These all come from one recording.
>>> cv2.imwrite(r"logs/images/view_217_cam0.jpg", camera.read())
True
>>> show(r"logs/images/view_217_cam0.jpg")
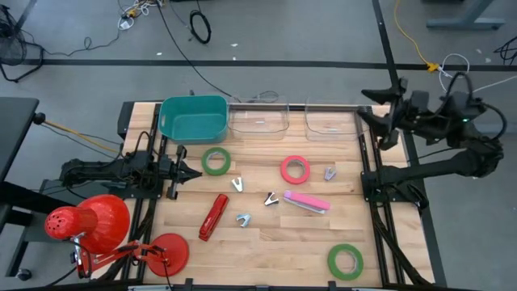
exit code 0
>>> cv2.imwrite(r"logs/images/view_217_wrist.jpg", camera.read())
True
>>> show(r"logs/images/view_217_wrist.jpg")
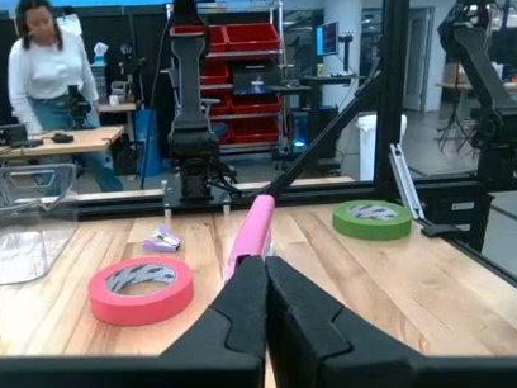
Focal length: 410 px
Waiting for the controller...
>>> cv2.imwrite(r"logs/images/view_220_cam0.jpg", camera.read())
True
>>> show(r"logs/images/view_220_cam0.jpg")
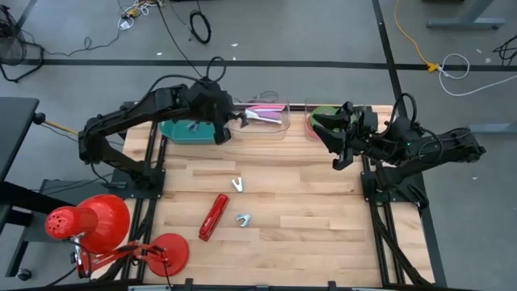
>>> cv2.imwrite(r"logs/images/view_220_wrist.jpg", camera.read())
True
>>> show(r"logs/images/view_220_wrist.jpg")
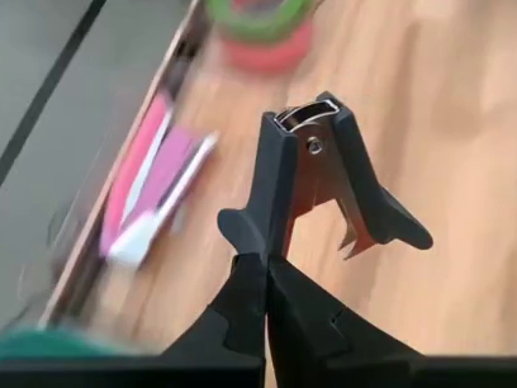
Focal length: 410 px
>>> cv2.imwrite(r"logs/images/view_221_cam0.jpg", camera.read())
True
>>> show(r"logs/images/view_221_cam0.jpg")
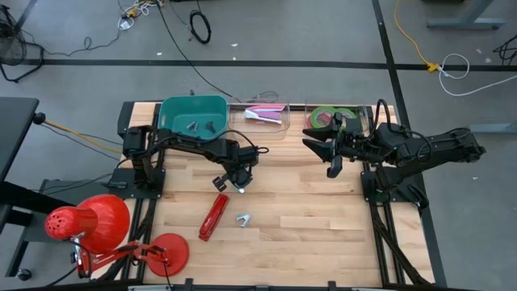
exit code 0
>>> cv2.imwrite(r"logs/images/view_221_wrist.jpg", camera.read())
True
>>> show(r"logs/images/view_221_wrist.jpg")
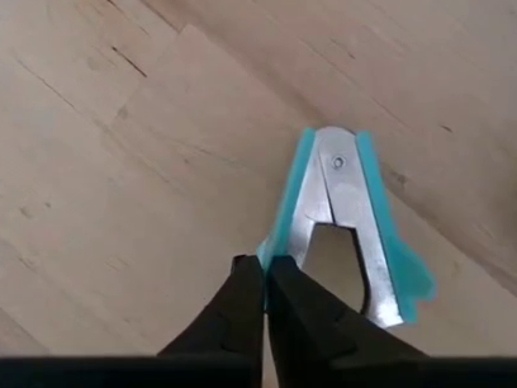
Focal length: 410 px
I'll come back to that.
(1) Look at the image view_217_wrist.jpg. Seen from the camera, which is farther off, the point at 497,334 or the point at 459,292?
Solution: Looks like the point at 459,292.
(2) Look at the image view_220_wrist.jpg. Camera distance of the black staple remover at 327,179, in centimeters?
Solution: 12.9 cm, roughly.
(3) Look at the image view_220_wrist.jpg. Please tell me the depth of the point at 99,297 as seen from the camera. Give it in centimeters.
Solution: I'd say 41.5 cm.
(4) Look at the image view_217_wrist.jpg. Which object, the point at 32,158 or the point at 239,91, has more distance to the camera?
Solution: I think the point at 239,91.
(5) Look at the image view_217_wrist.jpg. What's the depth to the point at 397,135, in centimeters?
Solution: Somewhere near 78.2 cm.
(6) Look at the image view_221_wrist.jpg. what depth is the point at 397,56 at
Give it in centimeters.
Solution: Approximately 12.4 cm.
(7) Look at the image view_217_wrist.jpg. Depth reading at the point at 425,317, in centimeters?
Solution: It's 43.3 cm away.
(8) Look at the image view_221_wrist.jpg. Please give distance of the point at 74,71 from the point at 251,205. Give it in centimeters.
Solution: Around 7.0 cm, point to point.
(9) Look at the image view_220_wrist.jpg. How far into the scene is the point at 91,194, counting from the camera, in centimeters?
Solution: I'd estimate 49.7 cm.
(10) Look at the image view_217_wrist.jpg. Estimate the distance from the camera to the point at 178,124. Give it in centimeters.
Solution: 72.9 cm from the camera.
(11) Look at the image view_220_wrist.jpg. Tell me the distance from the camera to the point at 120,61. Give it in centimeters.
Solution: The point at 120,61 sits about 167.0 cm away.
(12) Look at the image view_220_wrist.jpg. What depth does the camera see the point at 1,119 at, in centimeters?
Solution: Around 161.8 cm.
